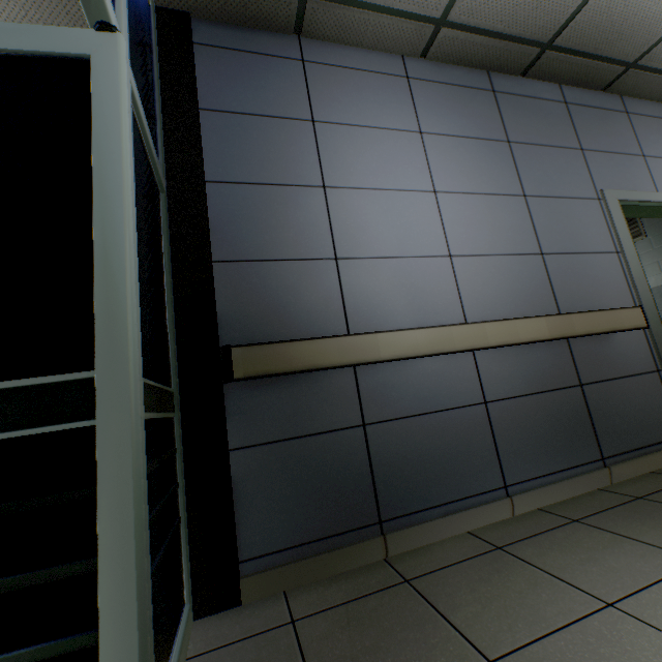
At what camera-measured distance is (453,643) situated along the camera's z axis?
41.5 inches

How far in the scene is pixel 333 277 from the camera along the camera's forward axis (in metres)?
1.96

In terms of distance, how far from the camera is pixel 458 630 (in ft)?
3.63

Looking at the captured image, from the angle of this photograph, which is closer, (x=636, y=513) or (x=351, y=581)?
(x=351, y=581)

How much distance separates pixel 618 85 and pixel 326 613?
4794 mm

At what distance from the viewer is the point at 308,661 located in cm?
107

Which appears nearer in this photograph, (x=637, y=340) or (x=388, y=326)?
(x=388, y=326)

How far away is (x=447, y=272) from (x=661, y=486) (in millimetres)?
1806

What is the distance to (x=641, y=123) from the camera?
3.28 meters

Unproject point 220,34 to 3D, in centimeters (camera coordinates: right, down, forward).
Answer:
(-71, -191, 213)

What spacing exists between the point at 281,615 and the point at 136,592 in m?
0.88

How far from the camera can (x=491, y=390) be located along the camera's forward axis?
2.08 m

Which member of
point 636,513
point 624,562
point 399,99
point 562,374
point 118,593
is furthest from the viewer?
point 399,99

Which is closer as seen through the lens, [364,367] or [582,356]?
[364,367]

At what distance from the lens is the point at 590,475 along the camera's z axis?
2.11 m

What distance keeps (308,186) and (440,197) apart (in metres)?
0.95

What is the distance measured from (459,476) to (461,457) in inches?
4.0

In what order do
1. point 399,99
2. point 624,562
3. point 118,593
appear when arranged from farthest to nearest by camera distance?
point 399,99
point 624,562
point 118,593

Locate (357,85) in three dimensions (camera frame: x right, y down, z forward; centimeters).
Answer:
(19, -175, 236)

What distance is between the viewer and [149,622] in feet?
2.61

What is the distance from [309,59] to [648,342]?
10.8 feet

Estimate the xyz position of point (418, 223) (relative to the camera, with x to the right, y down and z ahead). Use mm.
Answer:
(586, -718, 2221)

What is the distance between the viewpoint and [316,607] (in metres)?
1.35
